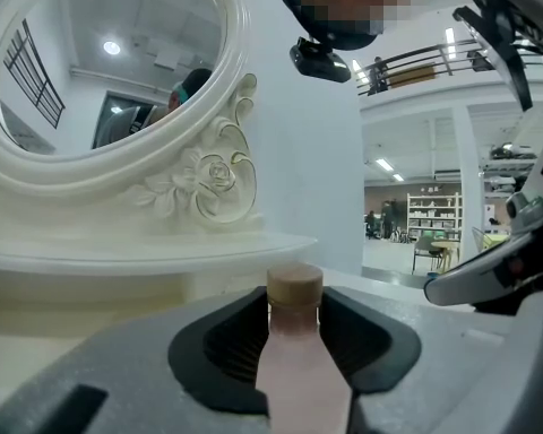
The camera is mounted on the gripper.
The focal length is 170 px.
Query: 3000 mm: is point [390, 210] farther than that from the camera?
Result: Yes
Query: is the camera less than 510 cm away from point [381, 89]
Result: Yes
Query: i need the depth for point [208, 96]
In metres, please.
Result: I'd estimate 0.244 m.
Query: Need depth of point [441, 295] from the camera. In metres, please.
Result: Point [441, 295] sits about 0.112 m away.
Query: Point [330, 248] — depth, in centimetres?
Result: Looks like 57.8 cm.
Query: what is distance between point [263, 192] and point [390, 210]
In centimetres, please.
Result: Straight line: 542.1 cm.
